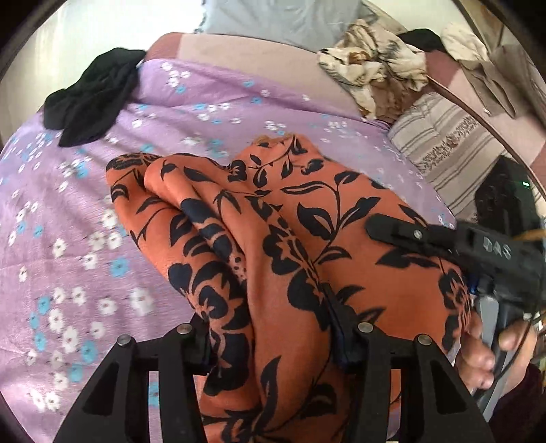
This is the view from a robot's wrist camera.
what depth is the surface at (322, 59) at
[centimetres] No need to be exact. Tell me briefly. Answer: Estimated at 45 centimetres.
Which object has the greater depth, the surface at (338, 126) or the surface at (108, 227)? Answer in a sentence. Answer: The surface at (338, 126) is the farther one.
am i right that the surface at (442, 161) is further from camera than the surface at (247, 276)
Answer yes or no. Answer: Yes
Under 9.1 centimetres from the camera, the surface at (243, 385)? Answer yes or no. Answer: Yes
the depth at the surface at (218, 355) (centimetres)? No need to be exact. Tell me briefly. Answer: About 7 centimetres from the camera.
